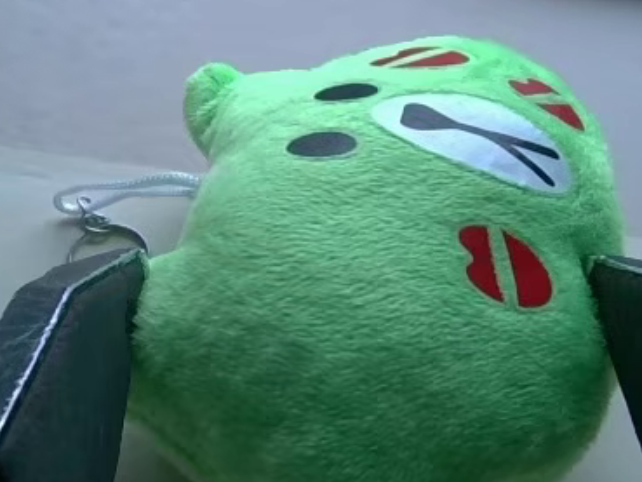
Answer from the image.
Quick one: pixel (32, 373) nearer the lens than pixel (611, 216)? (yes/no)
=> Yes.
need distance pixel (460, 291) to the light-green plush toy located at (385, 282)
=> 1.0 cm.
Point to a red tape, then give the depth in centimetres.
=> I don't see the red tape anywhere in the frame.
What depth would a depth sensor at the camera report for pixel (214, 87)?
=> 13.6 cm.
